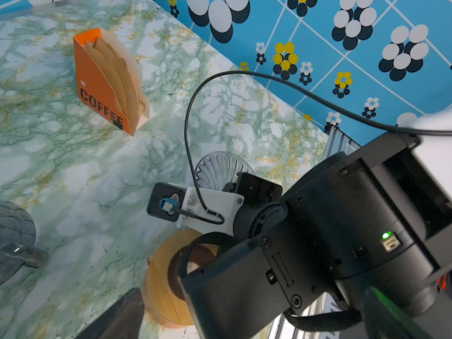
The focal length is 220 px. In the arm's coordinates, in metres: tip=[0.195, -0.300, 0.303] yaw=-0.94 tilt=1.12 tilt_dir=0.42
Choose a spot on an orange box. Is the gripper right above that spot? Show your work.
Orange box: pixel (96, 93)
Going straight down, the gripper lands at: (221, 308)
Offset right in the picture ≈ -0.188 m
Offset up in the picture ≈ 0.312 m
Picture right, in the arm's axes = (cos(yaw), sin(yaw)) = (cos(-0.94), sin(-0.94)) = (0.590, -0.808)
Picture up, in the arm's axes = (-sin(yaw), cos(yaw)) = (0.808, 0.590)
Move = offset right · picture right + offset up · picture up = -0.188 · (0.590, -0.808) + 0.312 · (0.808, 0.590) = (0.141, 0.336) m
New position = tip + move = (0.195, -0.300) + (0.141, 0.336) = (0.336, 0.036) m
Length of the move = √(0.141² + 0.336²) = 0.364 m
Lined up (within 0.02 m)? 0.364 ≥ 0.02, so no
